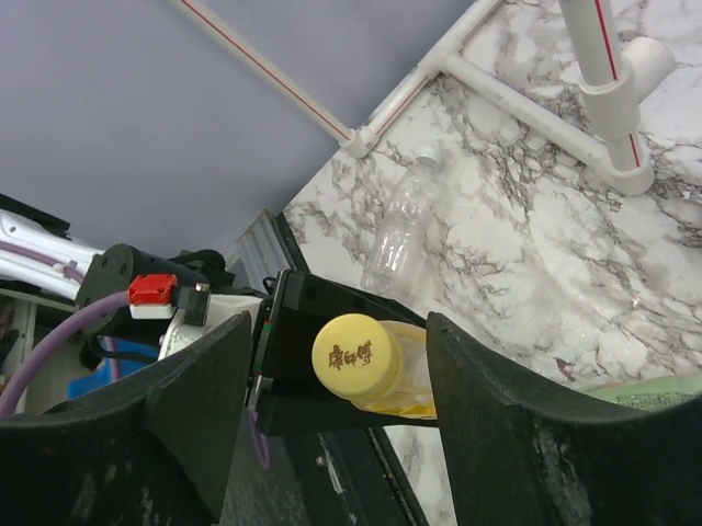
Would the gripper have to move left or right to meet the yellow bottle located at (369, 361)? Right.
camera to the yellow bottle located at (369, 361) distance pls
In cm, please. Around 15.2 cm.
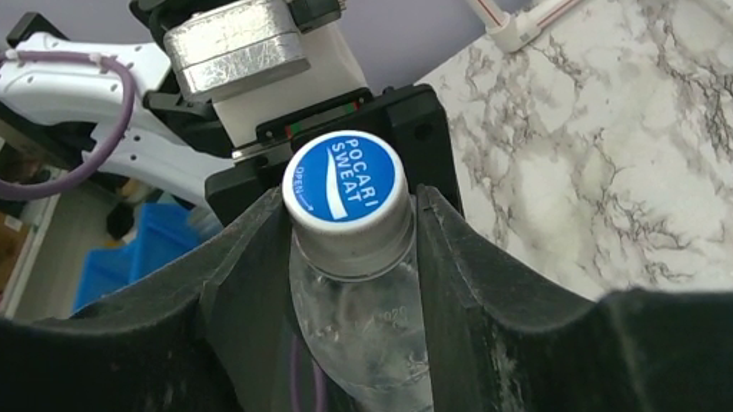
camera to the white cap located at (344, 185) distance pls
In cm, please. Around 12.9 cm.
